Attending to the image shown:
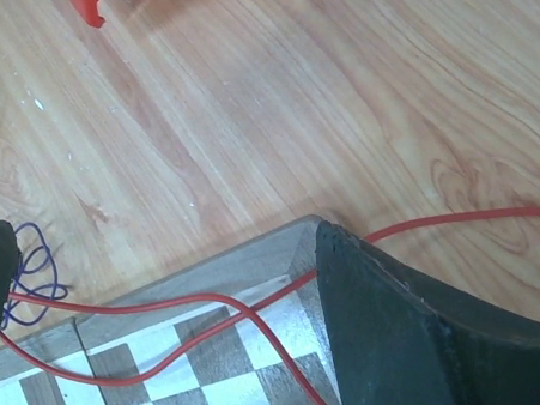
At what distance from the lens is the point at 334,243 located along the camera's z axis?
0.13 metres

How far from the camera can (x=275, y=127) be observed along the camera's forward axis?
23.9 centimetres

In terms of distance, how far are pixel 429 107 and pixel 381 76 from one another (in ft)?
0.07

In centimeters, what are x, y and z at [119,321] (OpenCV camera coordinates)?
(-7.6, 6.0, 25.2)

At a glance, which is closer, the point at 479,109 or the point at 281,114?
the point at 479,109

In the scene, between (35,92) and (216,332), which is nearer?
(216,332)

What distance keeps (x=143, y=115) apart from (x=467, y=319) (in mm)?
211

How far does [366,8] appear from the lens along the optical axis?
0.722ft

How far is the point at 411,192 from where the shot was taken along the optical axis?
22.4cm

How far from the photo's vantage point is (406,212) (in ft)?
0.74

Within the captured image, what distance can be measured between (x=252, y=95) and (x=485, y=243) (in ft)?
0.38

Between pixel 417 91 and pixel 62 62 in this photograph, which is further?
pixel 62 62

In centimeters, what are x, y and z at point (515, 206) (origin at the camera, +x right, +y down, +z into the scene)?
(9.1, 0.1, 21.3)

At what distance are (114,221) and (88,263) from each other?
3.3cm

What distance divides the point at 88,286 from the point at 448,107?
0.21 meters

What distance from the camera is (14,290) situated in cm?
30.6

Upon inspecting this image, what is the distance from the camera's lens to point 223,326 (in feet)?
0.70

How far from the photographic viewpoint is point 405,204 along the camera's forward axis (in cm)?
22.6

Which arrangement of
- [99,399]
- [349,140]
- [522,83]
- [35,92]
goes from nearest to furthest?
[522,83]
[349,140]
[99,399]
[35,92]

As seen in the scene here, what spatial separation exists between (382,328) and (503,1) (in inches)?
6.18

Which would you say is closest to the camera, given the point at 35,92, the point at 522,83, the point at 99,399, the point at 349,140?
the point at 522,83

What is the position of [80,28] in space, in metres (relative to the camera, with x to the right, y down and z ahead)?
(-0.105, -0.097, 0.268)

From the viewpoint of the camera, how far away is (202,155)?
9.96 inches
